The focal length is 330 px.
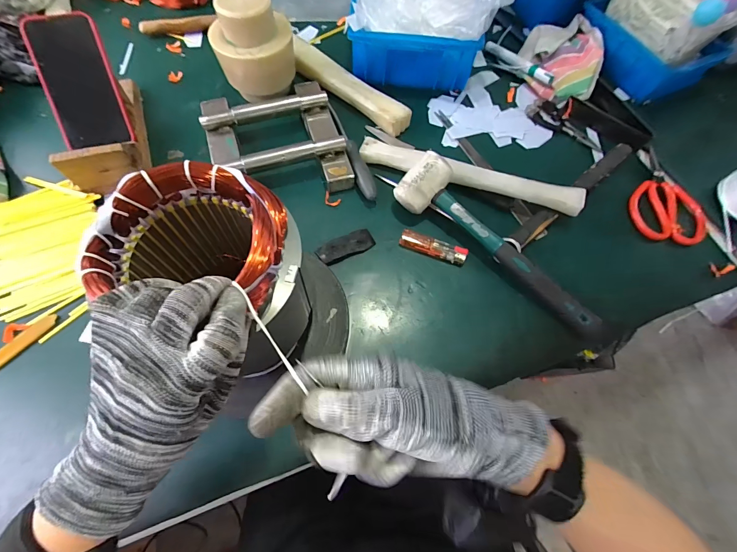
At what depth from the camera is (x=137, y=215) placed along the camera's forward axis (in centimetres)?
25.8

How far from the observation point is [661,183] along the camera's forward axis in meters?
0.461

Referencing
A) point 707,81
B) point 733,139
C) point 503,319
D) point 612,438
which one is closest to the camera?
point 503,319

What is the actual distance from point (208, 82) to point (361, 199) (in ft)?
1.086

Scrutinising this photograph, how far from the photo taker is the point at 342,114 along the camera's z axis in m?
0.527

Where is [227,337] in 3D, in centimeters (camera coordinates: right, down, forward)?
(-7.6, 3.3, 17.9)

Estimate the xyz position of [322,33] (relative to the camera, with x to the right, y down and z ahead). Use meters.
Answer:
(-0.082, -0.437, 0.598)

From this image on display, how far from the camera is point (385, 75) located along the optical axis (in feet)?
1.763

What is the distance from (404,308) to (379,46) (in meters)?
0.398

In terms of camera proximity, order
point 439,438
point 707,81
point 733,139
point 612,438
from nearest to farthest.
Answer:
point 439,438, point 733,139, point 707,81, point 612,438

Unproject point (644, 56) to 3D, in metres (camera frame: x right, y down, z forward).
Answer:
(0.414, -0.330, 0.499)

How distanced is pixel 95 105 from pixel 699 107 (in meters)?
0.939

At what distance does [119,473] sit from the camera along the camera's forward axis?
0.626 ft

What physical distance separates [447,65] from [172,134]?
429 millimetres

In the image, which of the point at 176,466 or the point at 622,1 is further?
the point at 622,1

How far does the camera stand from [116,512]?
19.3cm

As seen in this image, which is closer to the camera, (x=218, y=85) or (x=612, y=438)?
(x=218, y=85)

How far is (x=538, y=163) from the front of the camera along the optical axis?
0.477 m

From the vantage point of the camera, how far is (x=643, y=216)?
457 mm

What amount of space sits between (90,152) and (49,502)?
1.238 feet

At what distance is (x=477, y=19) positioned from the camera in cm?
44.1

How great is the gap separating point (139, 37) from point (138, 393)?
688 mm
